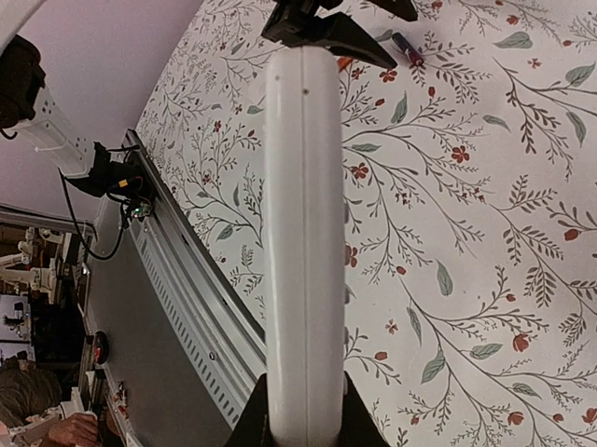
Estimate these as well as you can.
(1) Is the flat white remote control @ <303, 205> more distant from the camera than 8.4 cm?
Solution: no
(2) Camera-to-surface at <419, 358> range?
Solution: 21.3 cm
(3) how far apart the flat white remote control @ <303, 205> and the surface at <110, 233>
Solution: 74.8 cm
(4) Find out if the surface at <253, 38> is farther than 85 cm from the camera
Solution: no
